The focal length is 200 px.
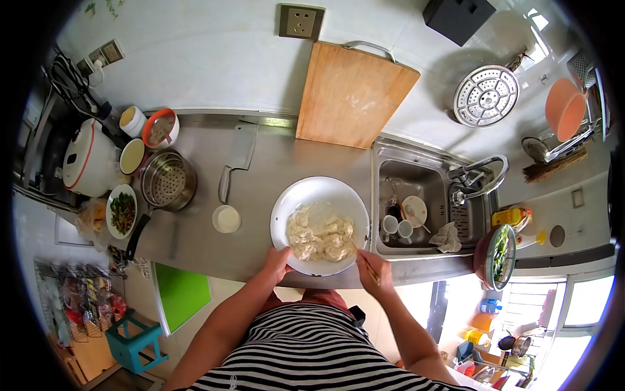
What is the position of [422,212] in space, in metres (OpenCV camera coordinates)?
(0.497, 0.073, 0.865)

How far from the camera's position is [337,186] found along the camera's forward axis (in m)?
0.588

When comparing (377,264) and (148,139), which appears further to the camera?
(148,139)

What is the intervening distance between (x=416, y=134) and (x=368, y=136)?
0.216 metres

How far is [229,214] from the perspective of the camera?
0.514 metres

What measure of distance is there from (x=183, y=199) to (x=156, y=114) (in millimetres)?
350

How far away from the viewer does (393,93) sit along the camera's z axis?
444mm

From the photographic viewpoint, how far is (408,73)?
374 mm

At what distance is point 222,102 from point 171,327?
1.049 m

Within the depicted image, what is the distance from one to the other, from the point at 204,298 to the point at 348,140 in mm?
1162

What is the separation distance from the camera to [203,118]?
696 mm

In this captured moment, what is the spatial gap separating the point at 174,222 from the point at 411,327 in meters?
0.782

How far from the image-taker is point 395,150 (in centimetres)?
72.3

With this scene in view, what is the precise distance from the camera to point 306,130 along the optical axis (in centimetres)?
61.3

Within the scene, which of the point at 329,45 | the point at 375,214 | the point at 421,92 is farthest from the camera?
the point at 375,214

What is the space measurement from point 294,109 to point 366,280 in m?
0.513

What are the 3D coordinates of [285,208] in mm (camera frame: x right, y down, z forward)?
(-92, 32, 553)

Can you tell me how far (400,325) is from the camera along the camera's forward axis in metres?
0.342

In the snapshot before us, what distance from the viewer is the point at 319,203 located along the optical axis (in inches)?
23.94

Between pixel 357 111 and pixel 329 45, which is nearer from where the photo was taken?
pixel 329 45

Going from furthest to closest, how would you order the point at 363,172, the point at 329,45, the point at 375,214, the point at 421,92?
the point at 363,172 > the point at 375,214 > the point at 421,92 > the point at 329,45

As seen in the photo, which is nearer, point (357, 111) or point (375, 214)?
point (357, 111)

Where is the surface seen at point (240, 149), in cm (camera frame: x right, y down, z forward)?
(-25.1, -15.4, 60.1)
